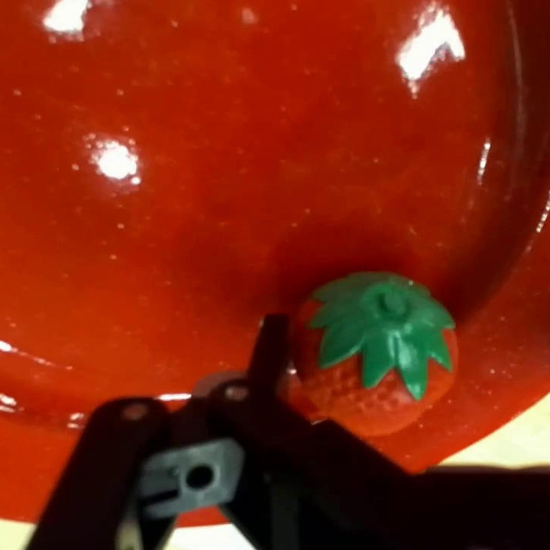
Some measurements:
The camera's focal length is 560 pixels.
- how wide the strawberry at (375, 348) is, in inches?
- 1.6 in.
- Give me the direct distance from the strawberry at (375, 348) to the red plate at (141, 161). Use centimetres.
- 7.2 cm.
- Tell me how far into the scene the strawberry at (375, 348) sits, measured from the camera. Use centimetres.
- 13.6 cm.
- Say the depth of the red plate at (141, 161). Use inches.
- 5.3 in.
